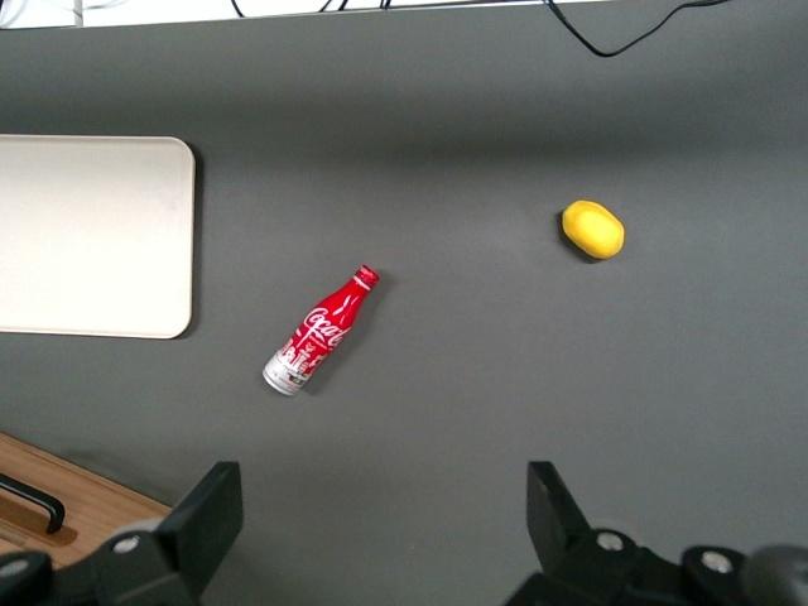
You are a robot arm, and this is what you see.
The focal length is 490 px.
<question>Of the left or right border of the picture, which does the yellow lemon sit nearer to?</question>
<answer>right</answer>
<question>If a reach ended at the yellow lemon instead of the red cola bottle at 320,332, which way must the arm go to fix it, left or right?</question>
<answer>left</answer>
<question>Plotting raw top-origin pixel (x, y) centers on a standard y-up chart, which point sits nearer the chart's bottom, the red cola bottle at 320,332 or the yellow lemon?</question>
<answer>the yellow lemon</answer>
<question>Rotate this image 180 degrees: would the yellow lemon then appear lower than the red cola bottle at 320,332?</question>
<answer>yes</answer>
